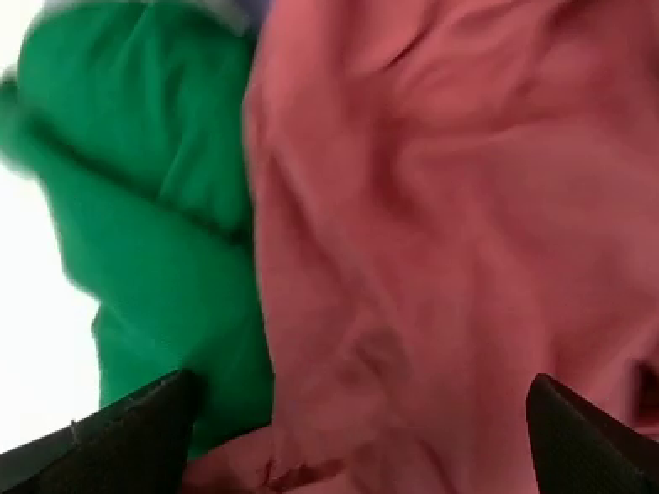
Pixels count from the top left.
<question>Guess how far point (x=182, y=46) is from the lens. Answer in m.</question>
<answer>~0.152 metres.</answer>
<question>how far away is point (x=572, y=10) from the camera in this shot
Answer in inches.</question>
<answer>~5.9 inches.</answer>
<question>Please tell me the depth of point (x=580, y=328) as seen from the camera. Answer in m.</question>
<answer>~0.149 metres.</answer>
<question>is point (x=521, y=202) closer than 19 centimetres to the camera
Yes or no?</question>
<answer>Yes.</answer>
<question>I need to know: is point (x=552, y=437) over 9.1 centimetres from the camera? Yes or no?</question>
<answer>Yes.</answer>
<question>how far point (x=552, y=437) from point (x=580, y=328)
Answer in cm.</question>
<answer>~3.8 centimetres.</answer>
